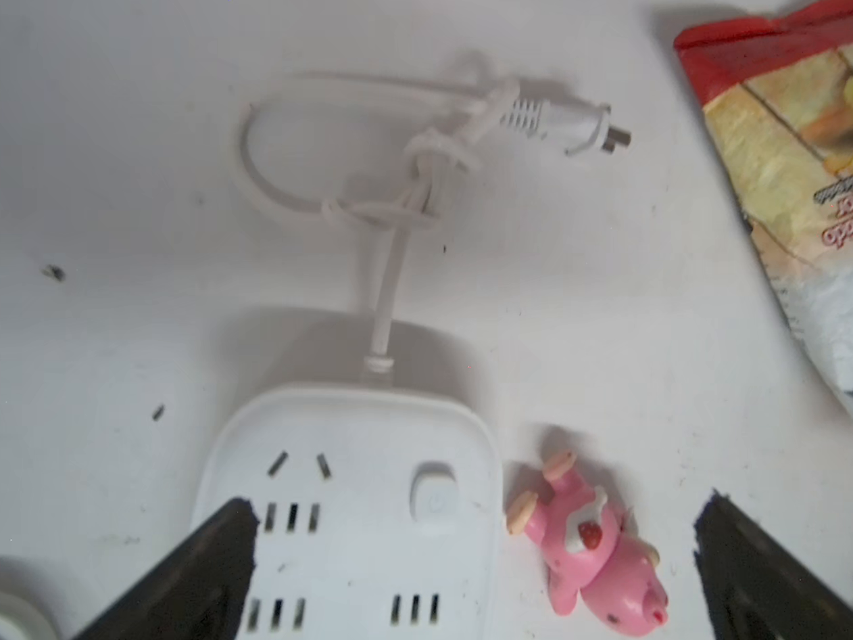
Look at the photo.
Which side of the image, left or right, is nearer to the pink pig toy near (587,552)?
right
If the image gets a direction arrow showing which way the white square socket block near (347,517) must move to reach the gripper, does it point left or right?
right
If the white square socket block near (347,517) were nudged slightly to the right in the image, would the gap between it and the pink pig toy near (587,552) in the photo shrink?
yes
